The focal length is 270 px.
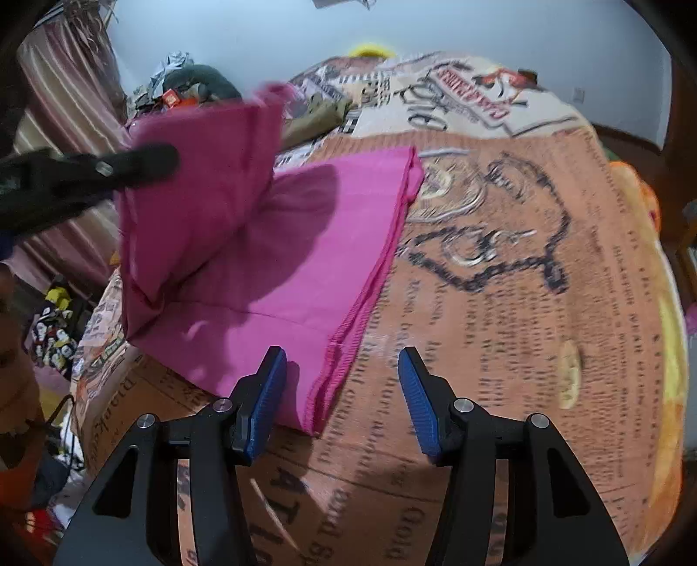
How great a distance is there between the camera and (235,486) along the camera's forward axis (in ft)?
0.163

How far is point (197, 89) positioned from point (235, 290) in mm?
1778

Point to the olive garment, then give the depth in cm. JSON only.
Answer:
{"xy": [321, 116], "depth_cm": 35.6}

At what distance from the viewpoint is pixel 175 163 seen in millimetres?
95

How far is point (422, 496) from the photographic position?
7.9 centimetres

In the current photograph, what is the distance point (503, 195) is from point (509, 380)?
17.8 centimetres

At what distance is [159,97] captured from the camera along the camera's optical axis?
1108 mm

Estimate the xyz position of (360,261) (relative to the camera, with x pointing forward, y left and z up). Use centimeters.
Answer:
(16.8, -1.2, 1.7)

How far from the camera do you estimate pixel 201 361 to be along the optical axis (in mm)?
124

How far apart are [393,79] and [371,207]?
52.4cm

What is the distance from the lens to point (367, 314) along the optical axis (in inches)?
5.84

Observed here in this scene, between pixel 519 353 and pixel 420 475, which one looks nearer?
pixel 420 475

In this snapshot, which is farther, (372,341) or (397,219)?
(397,219)

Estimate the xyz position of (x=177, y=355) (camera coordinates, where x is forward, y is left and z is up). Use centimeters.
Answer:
(12.8, 9.1, -3.7)

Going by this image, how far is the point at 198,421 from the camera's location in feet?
0.214

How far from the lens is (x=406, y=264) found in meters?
0.171

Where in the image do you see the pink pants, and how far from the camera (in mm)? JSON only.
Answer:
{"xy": [196, 209], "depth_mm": 131}

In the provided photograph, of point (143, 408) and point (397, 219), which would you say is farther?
point (397, 219)

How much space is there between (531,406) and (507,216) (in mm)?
160

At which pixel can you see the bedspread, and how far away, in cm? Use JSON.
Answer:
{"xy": [500, 305], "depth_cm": 14.0}
